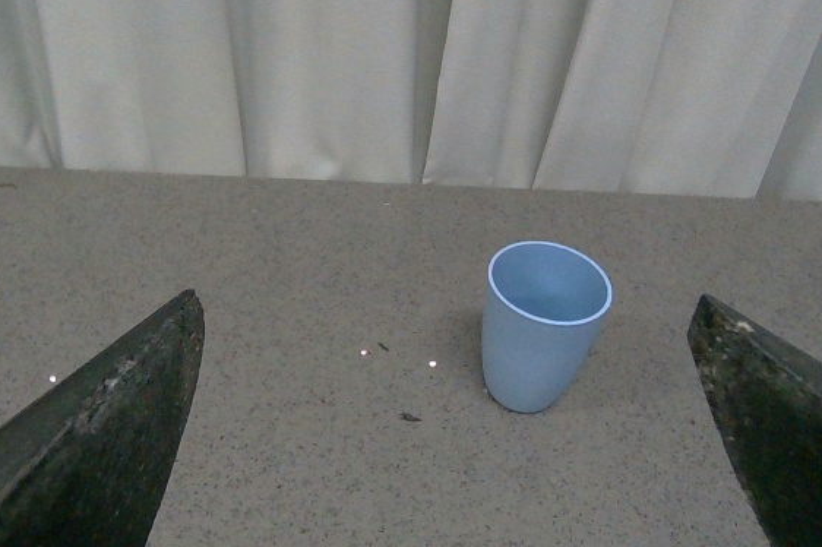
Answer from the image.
the blue cup seen at (544, 322) relative offset (hand frame) (millimeters): right by 80, down by 161, forward by 179
